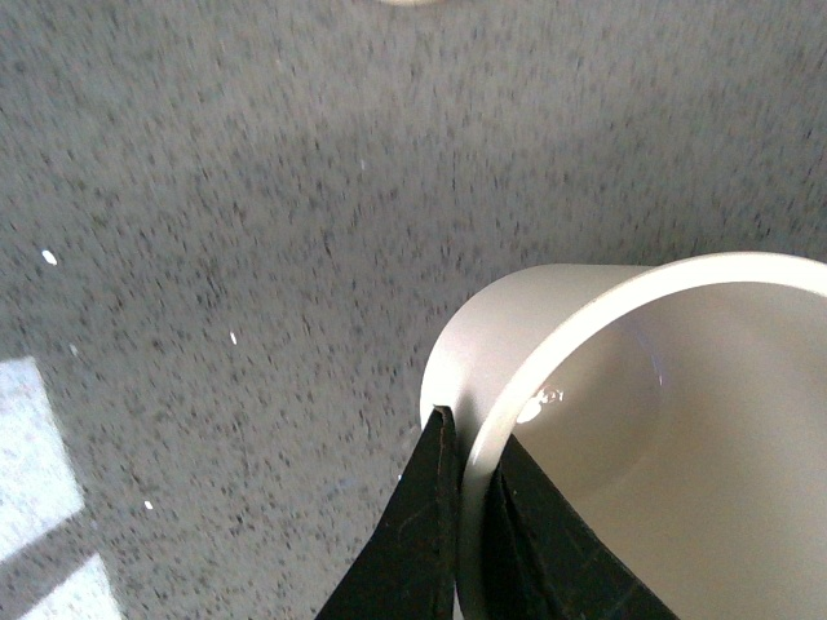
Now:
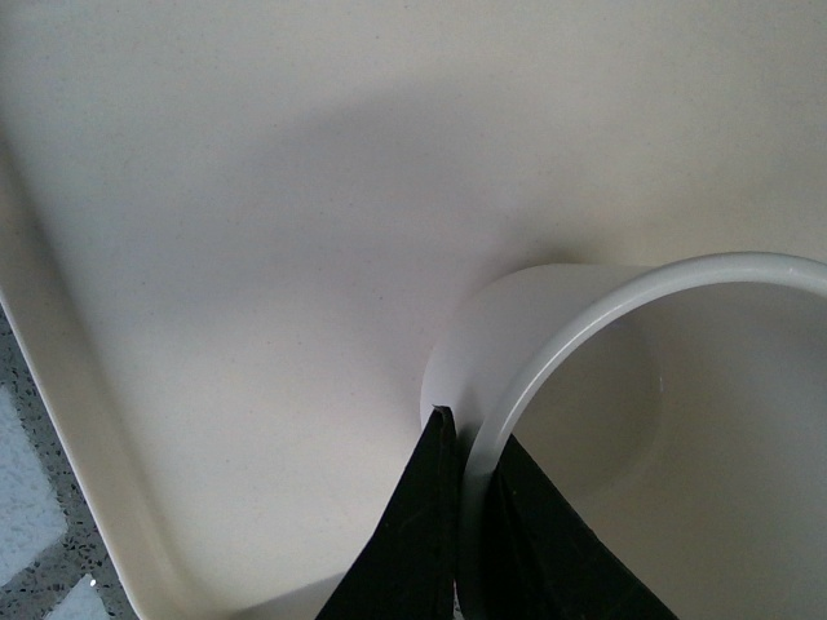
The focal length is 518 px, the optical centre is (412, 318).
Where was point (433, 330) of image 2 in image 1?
out of view
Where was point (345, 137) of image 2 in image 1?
out of view
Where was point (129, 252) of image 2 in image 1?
out of view
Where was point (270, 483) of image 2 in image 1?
out of view
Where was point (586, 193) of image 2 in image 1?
out of view
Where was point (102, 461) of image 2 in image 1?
out of view
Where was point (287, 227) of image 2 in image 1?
out of view
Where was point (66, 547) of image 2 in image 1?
out of view
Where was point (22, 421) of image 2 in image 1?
out of view
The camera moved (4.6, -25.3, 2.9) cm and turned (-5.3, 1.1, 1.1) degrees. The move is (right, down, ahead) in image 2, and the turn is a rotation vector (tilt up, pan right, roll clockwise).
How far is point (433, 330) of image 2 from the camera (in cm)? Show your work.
Same point in image 1: out of view, so can't triangulate
Estimated depth ≈ 17.0 cm
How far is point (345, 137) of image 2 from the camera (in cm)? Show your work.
Same point in image 1: out of view, so can't triangulate
Estimated depth ≈ 16.4 cm
